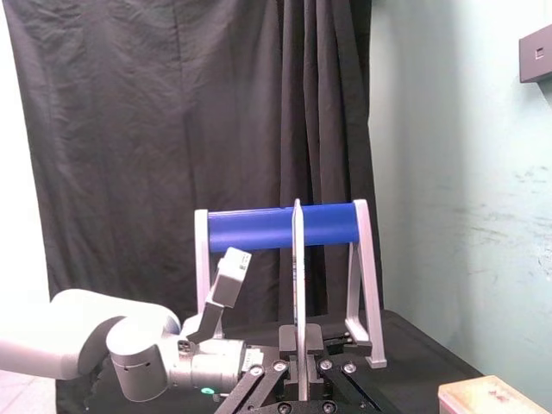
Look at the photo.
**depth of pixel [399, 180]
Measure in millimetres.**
approximately 1225mm

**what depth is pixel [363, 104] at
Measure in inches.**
approximately 36.8in

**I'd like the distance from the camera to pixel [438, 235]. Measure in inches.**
approximately 40.9in

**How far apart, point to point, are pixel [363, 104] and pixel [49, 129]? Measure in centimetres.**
approximately 122.3cm

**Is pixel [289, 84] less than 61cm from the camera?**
no

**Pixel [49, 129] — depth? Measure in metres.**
approximately 1.346m

